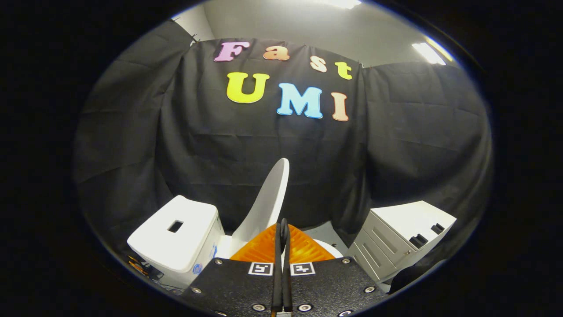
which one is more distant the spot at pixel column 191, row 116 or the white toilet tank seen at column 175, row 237 In terms of distance to the camera, between the spot at pixel column 191, row 116 and the white toilet tank seen at column 175, row 237 the larger belongs to the spot at pixel column 191, row 116.
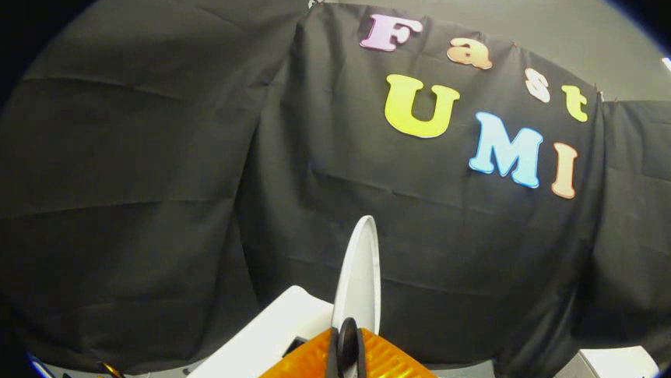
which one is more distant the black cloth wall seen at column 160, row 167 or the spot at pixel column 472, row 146 In terms of distance to the camera, between the black cloth wall seen at column 160, row 167 and the spot at pixel column 472, row 146 the larger belongs to the spot at pixel column 472, row 146.
